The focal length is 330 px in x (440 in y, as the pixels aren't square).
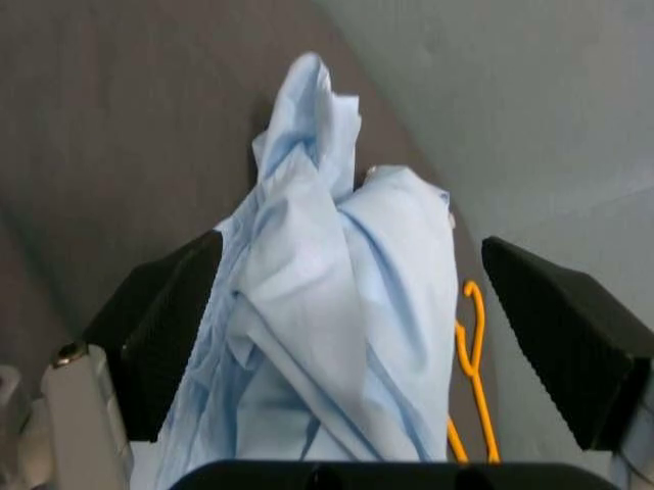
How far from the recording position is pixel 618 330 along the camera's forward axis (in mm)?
75

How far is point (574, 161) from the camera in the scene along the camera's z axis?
51.1 cm

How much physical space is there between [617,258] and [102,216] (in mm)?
635

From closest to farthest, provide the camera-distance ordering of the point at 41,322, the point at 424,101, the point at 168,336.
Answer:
1. the point at 168,336
2. the point at 41,322
3. the point at 424,101

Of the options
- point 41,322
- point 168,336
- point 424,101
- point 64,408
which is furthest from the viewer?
point 424,101

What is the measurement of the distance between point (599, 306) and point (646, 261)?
544mm

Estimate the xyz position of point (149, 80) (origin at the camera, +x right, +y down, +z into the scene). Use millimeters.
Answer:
(-110, -79, 208)

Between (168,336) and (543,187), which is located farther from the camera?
(543,187)

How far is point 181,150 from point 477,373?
40.1cm

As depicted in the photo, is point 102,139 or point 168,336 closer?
point 168,336

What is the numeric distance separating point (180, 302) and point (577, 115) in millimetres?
556

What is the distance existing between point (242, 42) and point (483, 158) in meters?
0.430

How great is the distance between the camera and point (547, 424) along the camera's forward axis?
48.5 centimetres

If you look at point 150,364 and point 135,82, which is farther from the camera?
point 135,82

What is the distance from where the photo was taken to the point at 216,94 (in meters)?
0.241

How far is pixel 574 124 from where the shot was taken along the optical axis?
1.525 feet

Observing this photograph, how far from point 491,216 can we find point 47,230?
641 millimetres

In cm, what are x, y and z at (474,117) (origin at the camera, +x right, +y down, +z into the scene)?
(22.4, -14.4, 49.0)

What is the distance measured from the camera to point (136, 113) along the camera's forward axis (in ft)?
0.650

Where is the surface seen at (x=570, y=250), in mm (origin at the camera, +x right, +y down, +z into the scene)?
(398, 5, 528)

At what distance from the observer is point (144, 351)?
0.245 feet

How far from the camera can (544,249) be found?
557mm

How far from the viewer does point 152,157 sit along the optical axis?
0.201 m
